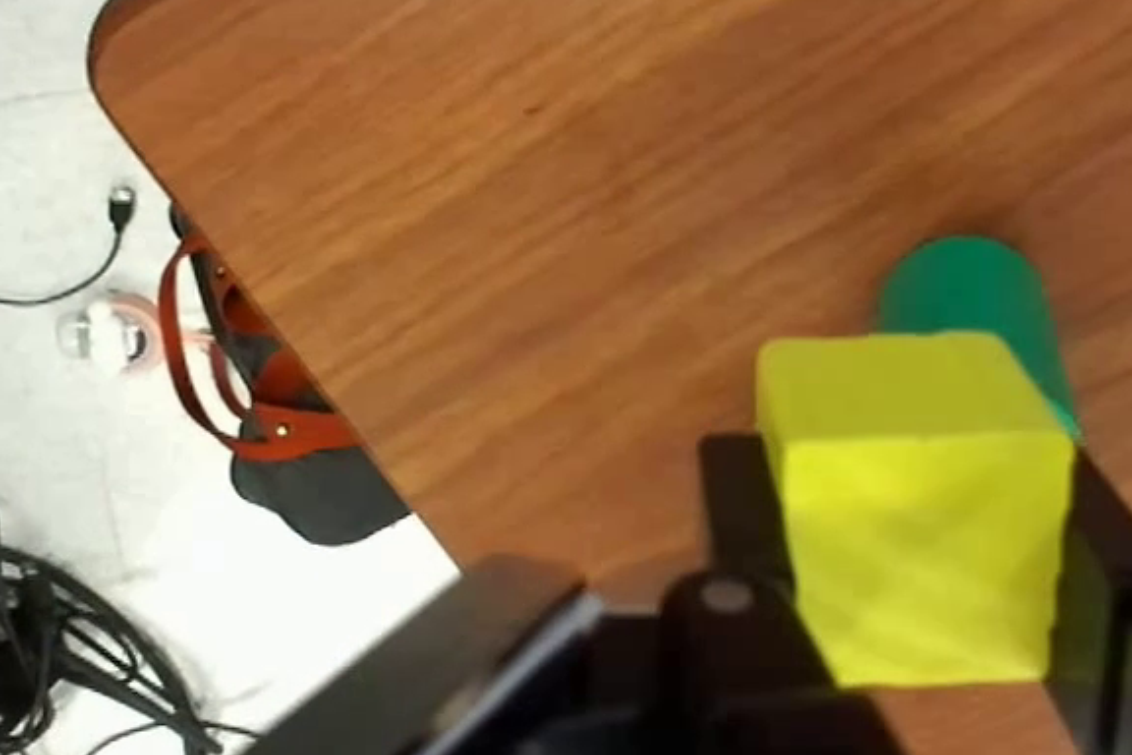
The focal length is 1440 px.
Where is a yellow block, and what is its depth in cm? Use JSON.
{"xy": [918, 525], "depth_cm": 14.7}
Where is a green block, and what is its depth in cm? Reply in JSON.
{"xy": [973, 286], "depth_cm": 23.7}
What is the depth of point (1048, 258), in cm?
25.2
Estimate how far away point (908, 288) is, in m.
0.247
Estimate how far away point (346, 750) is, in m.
0.103
